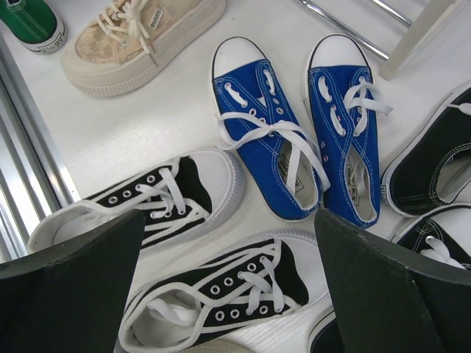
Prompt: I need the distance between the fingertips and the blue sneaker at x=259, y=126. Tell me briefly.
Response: Distance is 7.3 inches.

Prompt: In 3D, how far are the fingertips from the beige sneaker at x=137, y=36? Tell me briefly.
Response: About 11.6 inches.

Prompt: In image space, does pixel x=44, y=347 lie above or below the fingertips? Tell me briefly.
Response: In the photo, pixel x=44, y=347 is below the fingertips.

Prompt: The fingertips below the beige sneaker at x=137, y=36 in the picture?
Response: Yes.

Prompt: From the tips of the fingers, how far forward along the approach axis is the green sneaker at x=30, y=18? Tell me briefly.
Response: 12.9 inches ahead.

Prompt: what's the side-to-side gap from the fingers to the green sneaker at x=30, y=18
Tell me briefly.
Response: 10.5 inches left, approximately.

